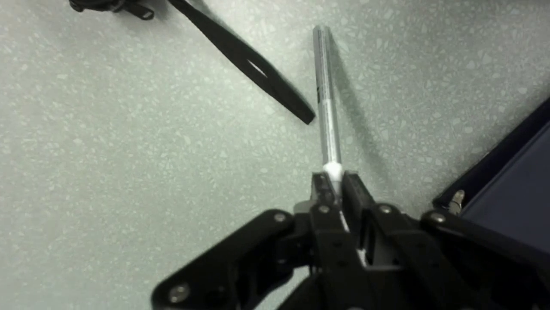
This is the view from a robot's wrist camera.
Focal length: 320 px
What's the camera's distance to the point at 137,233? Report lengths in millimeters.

309 mm.

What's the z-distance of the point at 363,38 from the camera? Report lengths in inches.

8.5 in.

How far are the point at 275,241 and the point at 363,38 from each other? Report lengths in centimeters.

16.3 cm.

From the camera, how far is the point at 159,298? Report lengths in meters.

0.081 m.

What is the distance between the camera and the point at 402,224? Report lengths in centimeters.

11.6 cm.

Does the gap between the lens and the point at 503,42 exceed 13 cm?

Yes.

